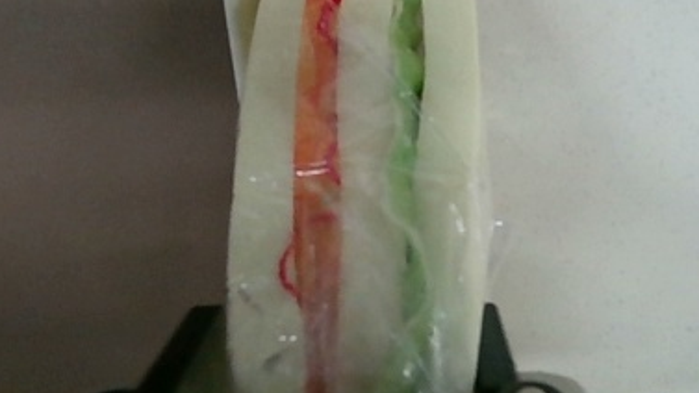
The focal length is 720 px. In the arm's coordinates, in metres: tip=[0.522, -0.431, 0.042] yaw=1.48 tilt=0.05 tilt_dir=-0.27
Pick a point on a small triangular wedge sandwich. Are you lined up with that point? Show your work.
Small triangular wedge sandwich: at (360, 236)
Where the gripper would land: (385, 324)
Error right in the image ≈ -0.001 m
Error up in the image ≈ 0.034 m
Image right, in the arm's axes = (cos(yaw), sin(yaw)) = (cos(1.48), sin(1.48)) = (0.091, 0.996)
Image up, in the arm's axes = (-sin(yaw), cos(yaw)) = (-0.996, 0.091)
Move = error right · image right + error up · image up = -0.001 · (0.091, 0.996) + 0.034 · (-0.996, 0.091) = (-0.034, 0.002) m
Target = tip + move = (0.522, -0.431) + (-0.034, 0.002) = (0.488, -0.429) m
Distance to move = √((-0.034)² + 0.002²) = 0.034 m
Lined up (within 0.02 m)? 0.034 ≥ 0.02, so no
